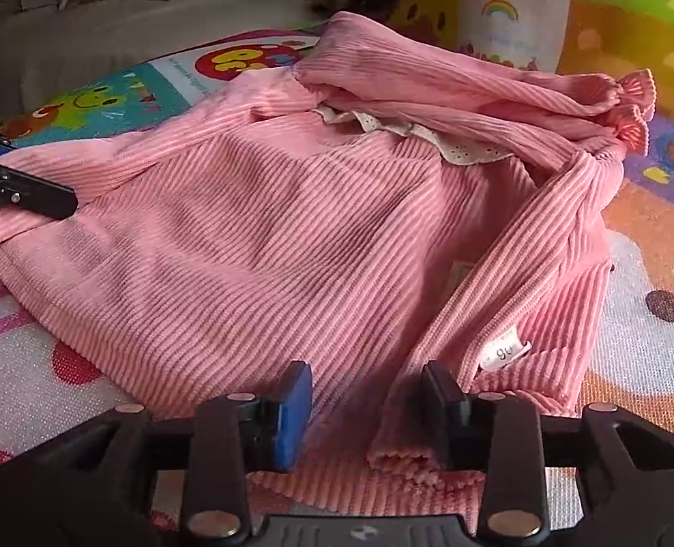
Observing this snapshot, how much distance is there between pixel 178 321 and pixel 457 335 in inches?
3.98

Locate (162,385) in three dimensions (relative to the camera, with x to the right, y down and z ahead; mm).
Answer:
(-60, 38, 166)

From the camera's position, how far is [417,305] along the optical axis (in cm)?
19.4

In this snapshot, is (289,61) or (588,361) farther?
(289,61)

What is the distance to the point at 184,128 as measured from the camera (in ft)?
0.894

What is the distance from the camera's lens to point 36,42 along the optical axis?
3.683ft

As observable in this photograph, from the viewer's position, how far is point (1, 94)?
3.858ft

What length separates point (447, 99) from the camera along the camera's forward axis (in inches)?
11.65

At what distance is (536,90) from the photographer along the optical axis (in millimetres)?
279

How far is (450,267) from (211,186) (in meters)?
0.126

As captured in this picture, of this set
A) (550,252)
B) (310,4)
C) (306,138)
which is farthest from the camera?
(310,4)

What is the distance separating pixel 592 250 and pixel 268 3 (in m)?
1.126

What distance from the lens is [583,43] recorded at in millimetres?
549

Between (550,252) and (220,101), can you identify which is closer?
(550,252)

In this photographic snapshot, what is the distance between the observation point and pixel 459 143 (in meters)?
0.293

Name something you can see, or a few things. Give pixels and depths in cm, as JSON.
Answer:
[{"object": "frilled cuffs", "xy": [634, 100], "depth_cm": 26.8}, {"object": "pale sofa", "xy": [152, 19], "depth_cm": 107.8}, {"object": "small white label", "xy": [505, 353], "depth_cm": 16.7}]

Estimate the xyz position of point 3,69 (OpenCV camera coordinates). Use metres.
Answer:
(-0.954, -0.564, 1.142)

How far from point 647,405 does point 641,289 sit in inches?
2.77
